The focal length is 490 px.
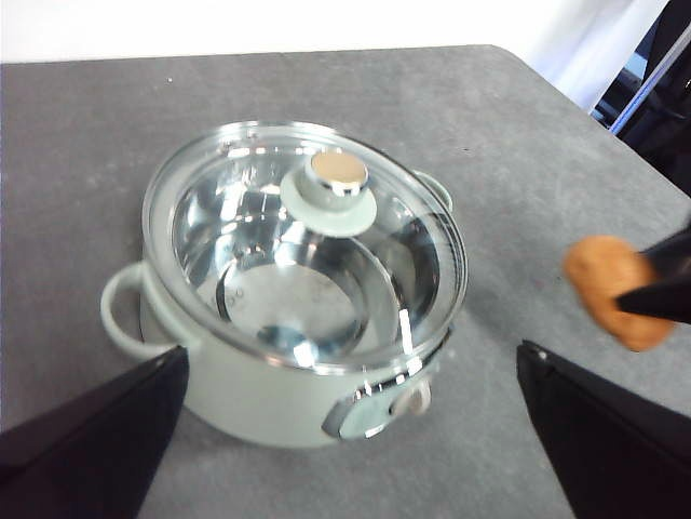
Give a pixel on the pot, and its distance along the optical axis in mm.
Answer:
[290,324], 448 mm

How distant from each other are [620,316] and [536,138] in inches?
24.02

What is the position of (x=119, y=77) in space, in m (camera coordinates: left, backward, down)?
(0.304, -0.640, -0.238)

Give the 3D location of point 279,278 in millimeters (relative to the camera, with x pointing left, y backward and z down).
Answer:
(73, -481, 18)

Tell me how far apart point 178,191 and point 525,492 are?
378mm

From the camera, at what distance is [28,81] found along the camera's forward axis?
23.47 inches

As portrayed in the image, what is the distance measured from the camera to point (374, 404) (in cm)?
32.9

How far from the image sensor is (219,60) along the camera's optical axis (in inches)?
28.64

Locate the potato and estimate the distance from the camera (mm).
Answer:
(614,287), 296 mm

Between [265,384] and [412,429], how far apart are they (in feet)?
0.60

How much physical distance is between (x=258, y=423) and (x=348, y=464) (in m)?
0.10

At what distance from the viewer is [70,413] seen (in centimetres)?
9.2

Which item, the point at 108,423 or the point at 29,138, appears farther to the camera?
the point at 29,138

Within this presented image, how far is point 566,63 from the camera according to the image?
4.240ft

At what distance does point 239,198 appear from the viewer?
1.394ft

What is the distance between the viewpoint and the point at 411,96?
81.4 centimetres

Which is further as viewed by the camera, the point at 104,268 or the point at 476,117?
the point at 476,117

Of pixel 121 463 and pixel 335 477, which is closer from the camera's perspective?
pixel 121 463

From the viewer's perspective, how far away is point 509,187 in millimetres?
718
